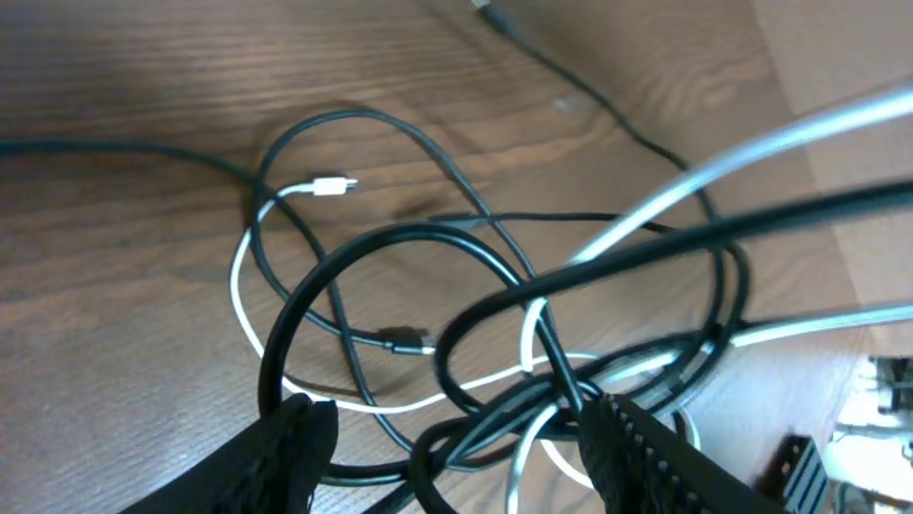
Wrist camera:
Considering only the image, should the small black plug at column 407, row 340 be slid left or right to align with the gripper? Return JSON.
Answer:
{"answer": "right"}
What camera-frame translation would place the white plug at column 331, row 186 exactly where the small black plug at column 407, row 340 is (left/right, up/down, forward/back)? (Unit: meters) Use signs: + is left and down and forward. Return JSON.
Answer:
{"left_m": -0.042, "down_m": 0.089, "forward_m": 0.006}
